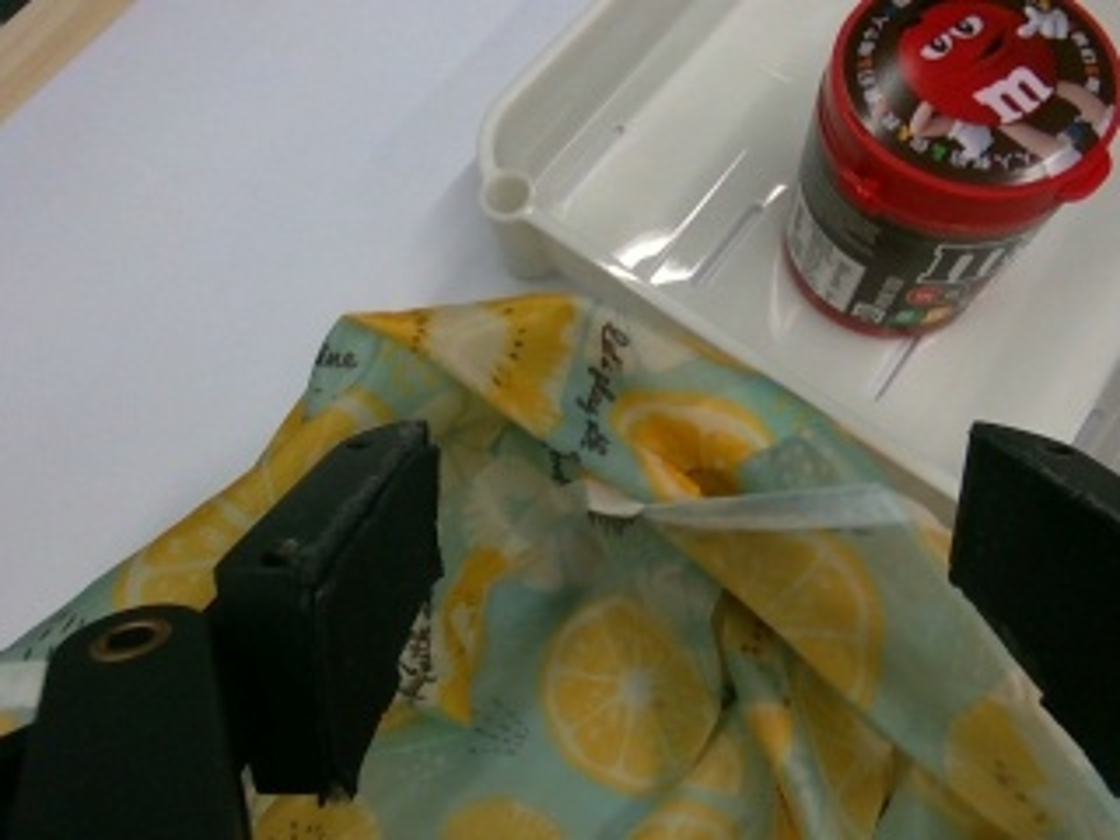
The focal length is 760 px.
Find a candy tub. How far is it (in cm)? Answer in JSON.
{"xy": [943, 166], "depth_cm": 16.2}
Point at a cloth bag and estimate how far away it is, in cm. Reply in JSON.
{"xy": [659, 645], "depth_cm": 19.3}
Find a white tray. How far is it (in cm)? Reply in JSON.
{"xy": [659, 159], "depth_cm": 26.0}
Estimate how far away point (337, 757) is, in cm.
6.9
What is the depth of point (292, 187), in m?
0.27
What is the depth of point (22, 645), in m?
0.11
